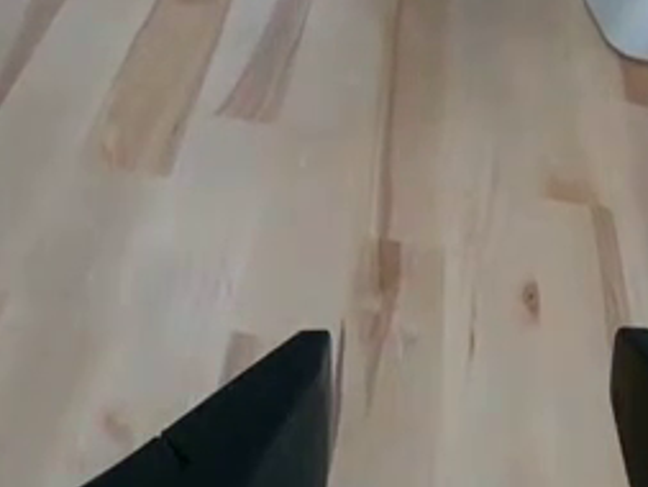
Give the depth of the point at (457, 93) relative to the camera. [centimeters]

46.3 centimeters.

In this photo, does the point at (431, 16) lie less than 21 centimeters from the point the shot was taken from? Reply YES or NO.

NO.

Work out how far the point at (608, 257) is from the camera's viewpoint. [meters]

0.389 meters.

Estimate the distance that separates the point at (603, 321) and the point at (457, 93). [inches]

6.5 inches.

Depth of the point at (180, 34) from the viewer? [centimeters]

46.5 centimeters.

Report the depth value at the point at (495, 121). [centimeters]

45.0 centimeters.

